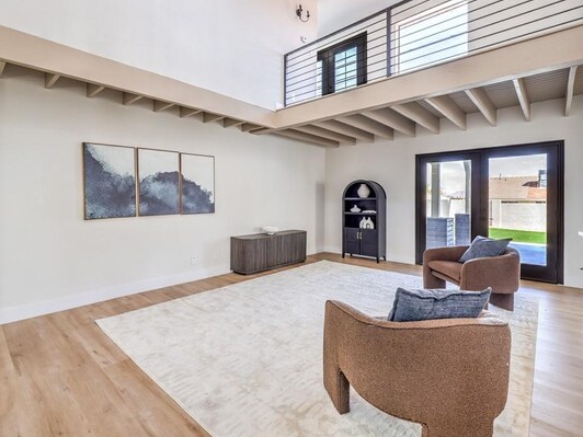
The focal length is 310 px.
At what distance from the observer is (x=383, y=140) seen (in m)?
6.45

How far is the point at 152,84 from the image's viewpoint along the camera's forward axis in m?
3.51

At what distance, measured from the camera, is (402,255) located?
6254 millimetres

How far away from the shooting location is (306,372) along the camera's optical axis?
222 centimetres

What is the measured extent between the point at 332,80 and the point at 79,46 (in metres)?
4.91

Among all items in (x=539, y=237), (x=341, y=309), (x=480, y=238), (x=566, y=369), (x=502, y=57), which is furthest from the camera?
(x=539, y=237)

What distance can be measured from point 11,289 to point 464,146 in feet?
21.8

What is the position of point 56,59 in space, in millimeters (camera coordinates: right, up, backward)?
(-2211, 1491, -2778)

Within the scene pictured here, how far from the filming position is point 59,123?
3.35m

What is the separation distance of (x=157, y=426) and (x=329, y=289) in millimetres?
2881

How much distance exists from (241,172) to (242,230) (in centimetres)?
103

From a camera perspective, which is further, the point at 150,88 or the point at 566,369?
the point at 150,88

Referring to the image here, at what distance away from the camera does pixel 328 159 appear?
7.33 meters

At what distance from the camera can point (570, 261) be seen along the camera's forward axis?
15.3ft

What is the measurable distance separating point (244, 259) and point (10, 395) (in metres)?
3.35

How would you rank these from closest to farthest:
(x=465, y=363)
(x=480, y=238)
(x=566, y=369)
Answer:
(x=465, y=363) < (x=566, y=369) < (x=480, y=238)

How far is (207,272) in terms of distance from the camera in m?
4.90

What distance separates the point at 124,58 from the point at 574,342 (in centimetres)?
536

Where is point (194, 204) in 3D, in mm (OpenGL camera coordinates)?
(-1511, 221, -4707)

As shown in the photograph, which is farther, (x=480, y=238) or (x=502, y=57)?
(x=480, y=238)

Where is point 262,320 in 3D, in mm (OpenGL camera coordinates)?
(-307, -1037, -3149)

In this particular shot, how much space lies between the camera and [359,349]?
60.1 inches

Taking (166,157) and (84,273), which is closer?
(84,273)
